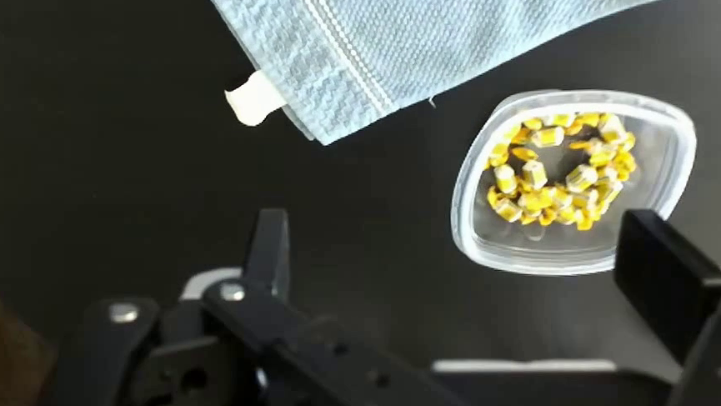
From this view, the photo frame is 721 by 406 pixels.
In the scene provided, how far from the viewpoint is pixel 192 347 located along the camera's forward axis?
112mm

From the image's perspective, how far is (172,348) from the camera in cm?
11.0

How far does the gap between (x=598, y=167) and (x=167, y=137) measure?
1.177ft

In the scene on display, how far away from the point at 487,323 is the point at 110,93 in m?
0.44

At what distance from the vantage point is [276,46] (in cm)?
44.1

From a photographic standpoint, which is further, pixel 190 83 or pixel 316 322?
pixel 190 83

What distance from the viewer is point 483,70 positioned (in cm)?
46.7

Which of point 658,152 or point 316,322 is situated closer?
point 316,322

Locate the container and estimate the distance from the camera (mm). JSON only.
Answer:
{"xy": [545, 263], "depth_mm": 574}

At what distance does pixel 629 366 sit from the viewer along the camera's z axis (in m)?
0.72

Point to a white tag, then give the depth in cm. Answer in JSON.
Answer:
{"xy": [255, 99], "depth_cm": 46.9}

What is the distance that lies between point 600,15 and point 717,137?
0.17m

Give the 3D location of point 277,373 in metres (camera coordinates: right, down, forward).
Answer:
(-0.013, 0.026, 0.094)

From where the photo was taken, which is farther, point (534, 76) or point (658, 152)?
point (658, 152)

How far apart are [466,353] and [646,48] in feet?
1.23

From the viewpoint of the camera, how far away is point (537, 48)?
1.509 feet

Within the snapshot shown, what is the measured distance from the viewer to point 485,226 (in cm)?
56.2

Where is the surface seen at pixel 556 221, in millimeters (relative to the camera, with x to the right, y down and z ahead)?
(177, 16, 561)

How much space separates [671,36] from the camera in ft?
1.51
